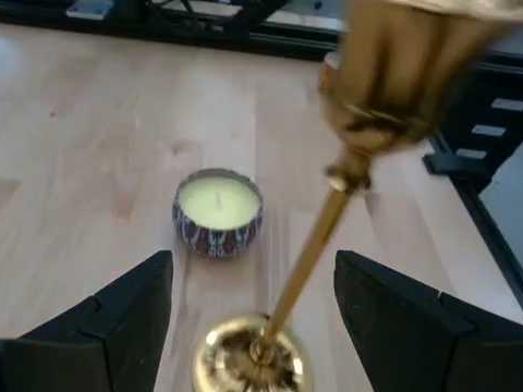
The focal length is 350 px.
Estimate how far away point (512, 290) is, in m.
0.248
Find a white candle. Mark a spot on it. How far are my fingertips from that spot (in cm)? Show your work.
Where the fingertips would meet: at (250, 261), depth ≈ 11.0 cm
White candle: at (220, 203), depth ≈ 24.1 cm
Ahead = object depth − fingertip depth = 24.1 − 11.0 = 13.1 cm
Right of the fingertips ≈ -0.8 cm
Down from the fingertips ≈ -1.7 cm
Straight-line distance = √(ahead² + right² + down²) = √(13.1² + (-0.8)² + (-1.7)²) = 13.2 cm
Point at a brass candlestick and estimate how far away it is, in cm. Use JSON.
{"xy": [414, 39], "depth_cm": 6.4}
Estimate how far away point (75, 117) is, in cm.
34.6
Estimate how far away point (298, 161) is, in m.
0.329
